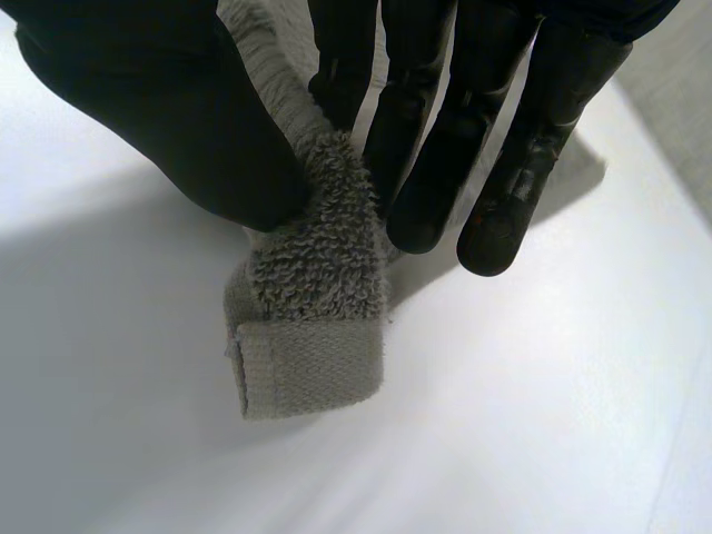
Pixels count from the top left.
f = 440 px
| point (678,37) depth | 0.503 meters |
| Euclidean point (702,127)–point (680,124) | 0.022 meters |
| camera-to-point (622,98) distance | 0.551 meters |
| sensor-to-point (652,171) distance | 0.514 meters |
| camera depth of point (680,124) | 0.529 meters |
